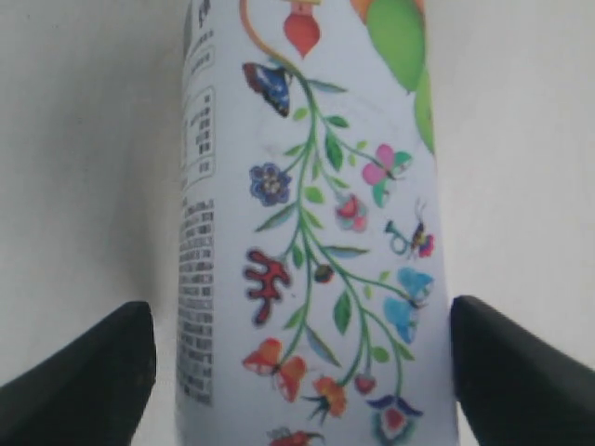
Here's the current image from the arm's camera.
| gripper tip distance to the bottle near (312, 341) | 34mm |
